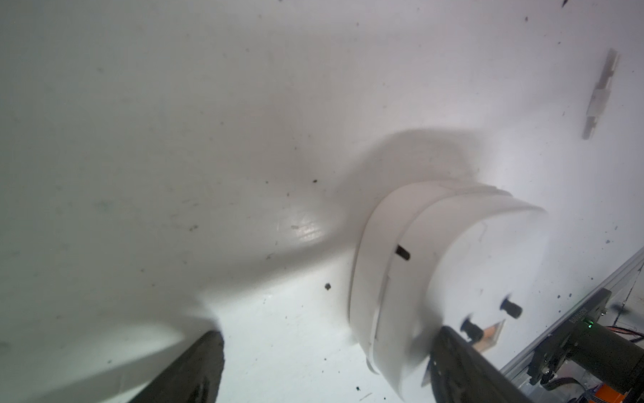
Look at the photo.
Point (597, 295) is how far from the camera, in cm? 34.5 centimetres
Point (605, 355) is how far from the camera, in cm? 31.2 centimetres
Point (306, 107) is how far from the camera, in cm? 7.5 centimetres
